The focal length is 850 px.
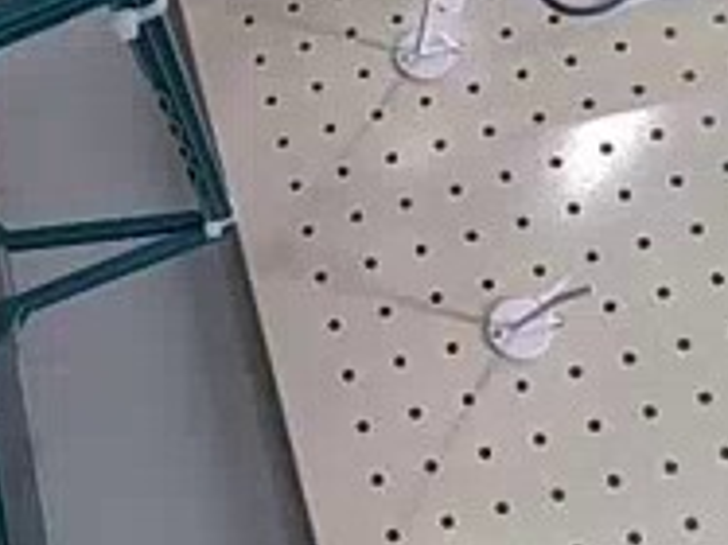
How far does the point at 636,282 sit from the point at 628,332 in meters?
0.029

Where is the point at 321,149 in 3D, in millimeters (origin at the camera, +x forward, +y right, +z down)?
(505, -27, -73)

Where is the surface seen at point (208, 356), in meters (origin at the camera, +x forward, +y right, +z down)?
(0.506, -0.096, 0.051)

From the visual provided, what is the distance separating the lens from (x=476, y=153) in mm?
505

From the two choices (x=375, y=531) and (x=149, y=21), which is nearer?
(x=149, y=21)

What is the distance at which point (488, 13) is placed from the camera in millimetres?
529

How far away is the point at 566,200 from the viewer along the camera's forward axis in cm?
49.8

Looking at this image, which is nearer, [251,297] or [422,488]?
[422,488]

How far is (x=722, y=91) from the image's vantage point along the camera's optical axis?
0.516 metres

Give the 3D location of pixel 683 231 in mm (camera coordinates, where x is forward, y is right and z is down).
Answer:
(494, 169, -22)

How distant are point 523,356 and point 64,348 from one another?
27.3 centimetres

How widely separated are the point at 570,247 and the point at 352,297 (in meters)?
0.122

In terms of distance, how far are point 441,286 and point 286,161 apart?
0.384 ft

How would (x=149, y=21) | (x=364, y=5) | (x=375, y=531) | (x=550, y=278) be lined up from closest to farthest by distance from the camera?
(x=149, y=21) → (x=375, y=531) → (x=550, y=278) → (x=364, y=5)

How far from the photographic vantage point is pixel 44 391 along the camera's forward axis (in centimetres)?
50.0

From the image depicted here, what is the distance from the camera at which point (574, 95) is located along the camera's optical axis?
0.515 m

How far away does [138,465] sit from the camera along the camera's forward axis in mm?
489

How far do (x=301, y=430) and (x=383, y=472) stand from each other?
49 mm

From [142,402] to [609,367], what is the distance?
26.4 centimetres

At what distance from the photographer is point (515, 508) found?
0.452m

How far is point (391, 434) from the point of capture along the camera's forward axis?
1.512 feet

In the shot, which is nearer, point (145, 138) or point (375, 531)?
point (375, 531)

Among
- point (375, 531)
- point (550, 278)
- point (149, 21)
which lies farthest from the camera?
point (550, 278)
